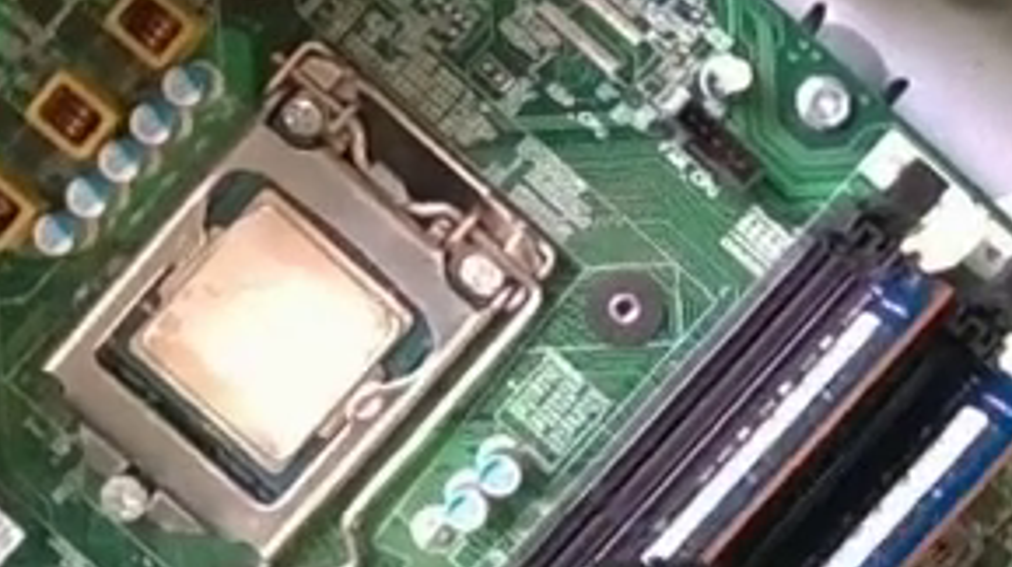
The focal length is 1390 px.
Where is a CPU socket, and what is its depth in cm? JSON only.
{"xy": [344, 278], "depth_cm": 20.7}
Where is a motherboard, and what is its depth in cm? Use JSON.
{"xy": [180, 211], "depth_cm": 20.8}
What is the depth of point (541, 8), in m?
0.210
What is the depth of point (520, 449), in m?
0.213
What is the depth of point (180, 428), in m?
0.210
